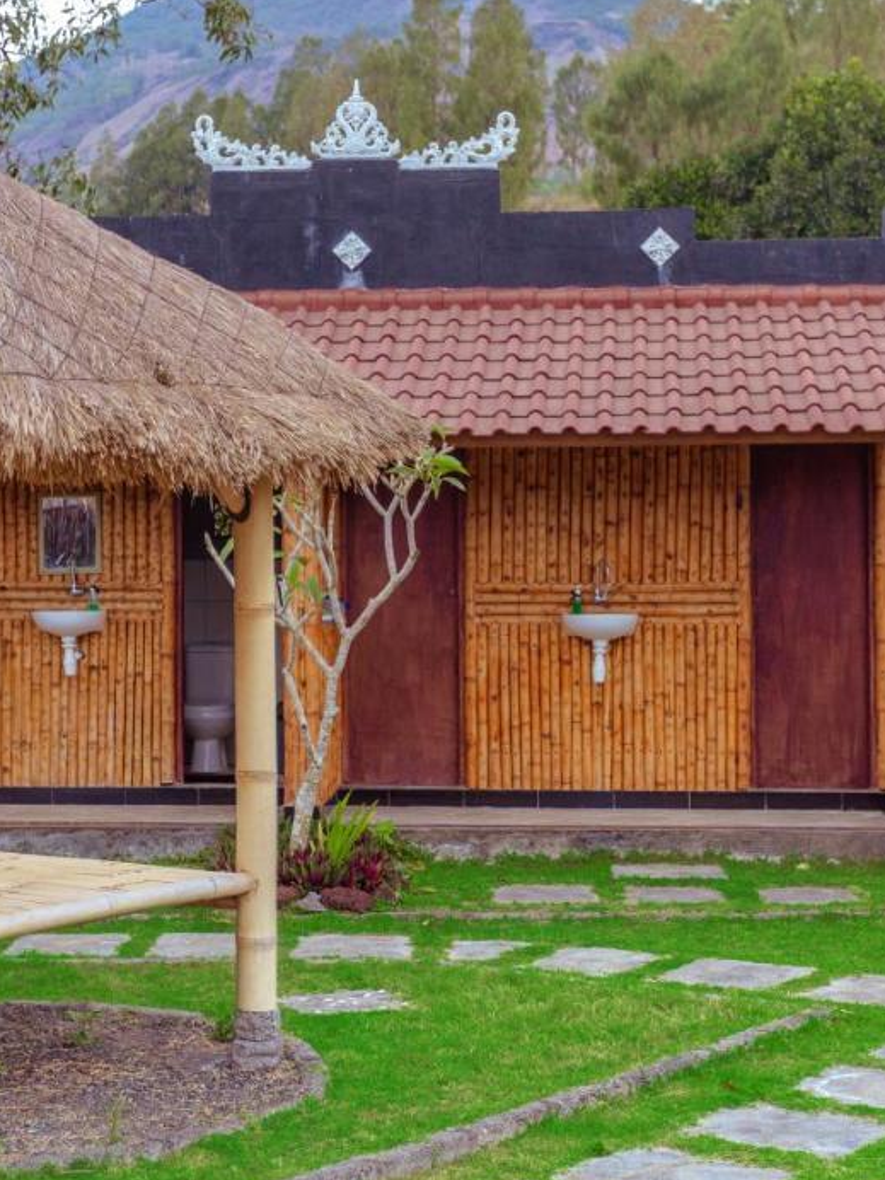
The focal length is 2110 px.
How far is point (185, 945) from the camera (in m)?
9.055
